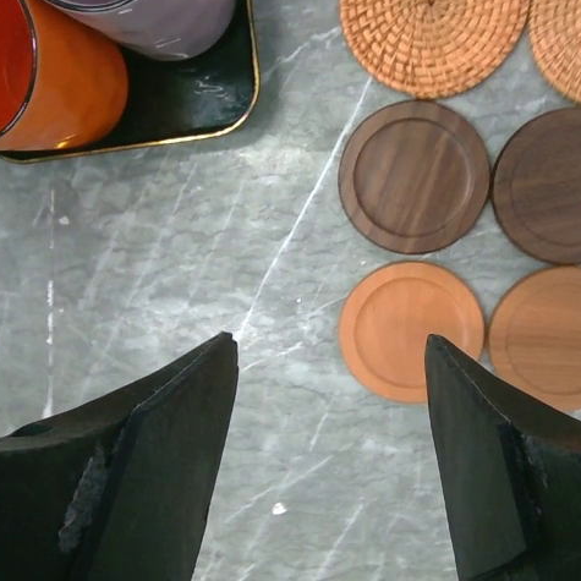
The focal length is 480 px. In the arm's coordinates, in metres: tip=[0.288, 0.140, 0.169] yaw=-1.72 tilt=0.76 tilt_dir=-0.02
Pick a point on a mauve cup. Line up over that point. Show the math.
Mauve cup: pixel (168, 27)
Going straight down, the gripper lands at: (369, 286)
Offset right in the image ~ -0.096 m
Offset up in the image ~ 0.135 m
Image right, in the arm's axes = (cos(yaw), sin(yaw)) = (cos(-1.72), sin(-1.72)) = (-0.149, -0.989)
Image up, in the arm's axes = (-sin(yaw), cos(yaw)) = (0.989, -0.149)
Move = offset right * image right + offset up * image up = -0.096 * (-0.149, -0.989) + 0.135 * (0.989, -0.149) = (0.148, 0.075) m
Goal = tip + move = (0.288, 0.140) + (0.148, 0.075) = (0.436, 0.215) m
Distance to move = sqrt(0.148**2 + 0.075**2) = 0.166 m
Lined up already (within 0.02 m)? 0.166 >= 0.02, so no
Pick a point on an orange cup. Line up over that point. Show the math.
Orange cup: pixel (37, 82)
Going straight down, the gripper lands at: (369, 286)
Offset right in the image ~ -0.144 m
Offset up in the image ~ 0.102 m
Image right, in the arm's axes = (cos(yaw), sin(yaw)) = (cos(-1.72), sin(-1.72)) = (-0.149, -0.989)
Image up, in the arm's axes = (-sin(yaw), cos(yaw)) = (0.989, -0.149)
Move = offset right * image right + offset up * image up = -0.144 * (-0.149, -0.989) + 0.102 * (0.989, -0.149) = (0.122, 0.127) m
Goal = tip + move = (0.288, 0.140) + (0.122, 0.127) = (0.410, 0.267) m
Distance to move = sqrt(0.122**2 + 0.127**2) = 0.176 m
Lined up already (within 0.02 m)? 0.176 >= 0.02, so no
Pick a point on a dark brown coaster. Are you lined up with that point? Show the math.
Dark brown coaster: pixel (573, 171)
Going straight down, the gripper lands at: (369, 286)
Offset right in the image ~ 0.117 m
Offset up in the image ~ 0.068 m
Image right, in the arm's axes = (cos(yaw), sin(yaw)) = (cos(-1.72), sin(-1.72)) = (-0.149, -0.989)
Image up, in the arm's axes = (-sin(yaw), cos(yaw)) = (0.989, -0.149)
Move = offset right * image right + offset up * image up = 0.117 * (-0.149, -0.989) + 0.068 * (0.989, -0.149) = (0.050, -0.126) m
Goal = tip + move = (0.288, 0.140) + (0.050, -0.126) = (0.338, 0.014) m
Distance to move = sqrt(0.050**2 + (-0.126)**2) = 0.136 m
Lined up (within 0.02 m)? 0.136 >= 0.02, so no
